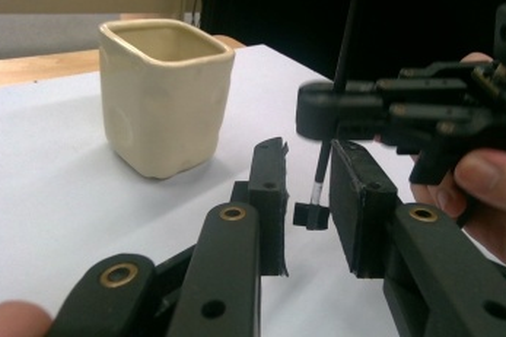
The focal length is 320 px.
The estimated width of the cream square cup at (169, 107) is 0.10 meters.
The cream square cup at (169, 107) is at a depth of 0.22 meters.
